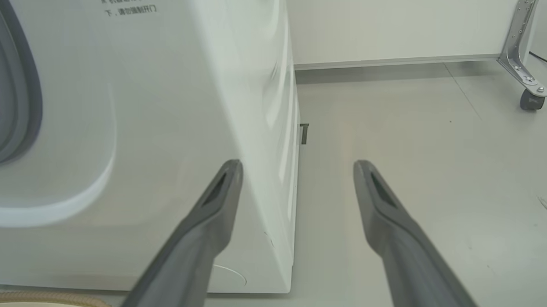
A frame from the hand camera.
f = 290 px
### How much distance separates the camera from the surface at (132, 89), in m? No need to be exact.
0.18 m

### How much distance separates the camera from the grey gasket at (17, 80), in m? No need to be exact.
0.20 m

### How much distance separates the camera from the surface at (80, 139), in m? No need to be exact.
0.24 m

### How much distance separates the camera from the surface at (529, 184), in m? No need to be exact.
0.51 m

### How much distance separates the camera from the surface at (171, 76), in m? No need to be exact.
0.17 m

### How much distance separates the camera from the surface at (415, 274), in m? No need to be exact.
0.06 m

